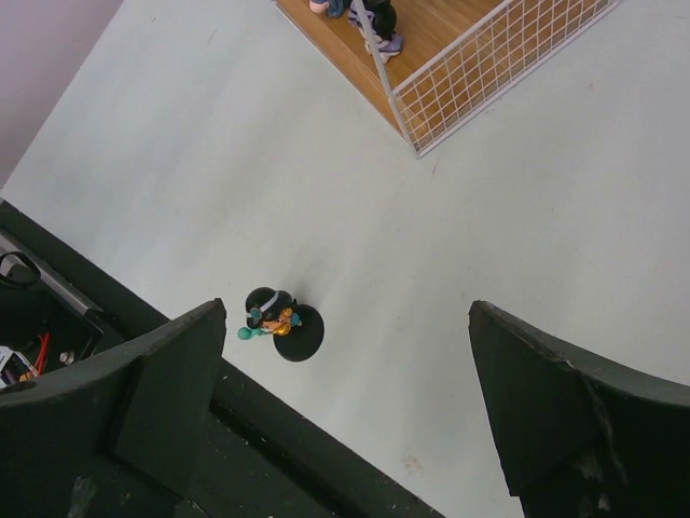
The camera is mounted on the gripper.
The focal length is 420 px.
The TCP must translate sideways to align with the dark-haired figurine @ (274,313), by 5.3 cm left.
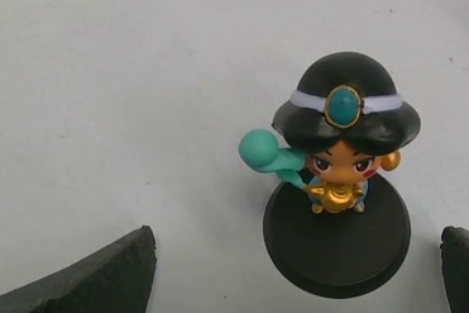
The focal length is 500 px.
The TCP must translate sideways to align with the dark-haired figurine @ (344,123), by 1.1 cm right.
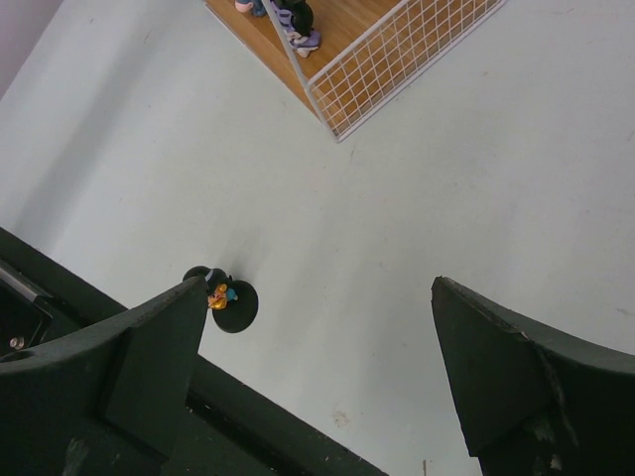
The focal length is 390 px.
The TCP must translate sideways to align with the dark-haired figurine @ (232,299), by 7.7 cm left.
